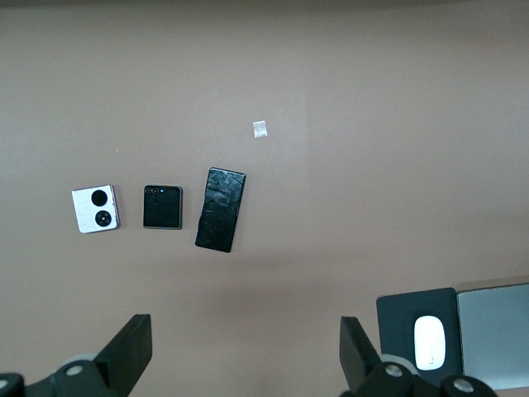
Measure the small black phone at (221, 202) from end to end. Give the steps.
Actual size ~ 15.7 cm
Endpoints: (212, 249), (228, 170)
Apparent size = sqrt((228 - 212)**2 + (249 - 170)**2) = 81 px
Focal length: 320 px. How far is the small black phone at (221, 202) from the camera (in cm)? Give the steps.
Distance from the camera = focal length * actual size / apparent size = 320 * 15.7 / 81 = 62.0 cm
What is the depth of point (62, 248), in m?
0.64
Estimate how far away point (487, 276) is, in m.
0.65
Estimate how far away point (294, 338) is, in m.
0.65
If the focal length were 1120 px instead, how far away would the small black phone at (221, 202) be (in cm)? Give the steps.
Distance from the camera = focal length * actual size / apparent size = 1120 * 15.7 / 81 = 217.1 cm
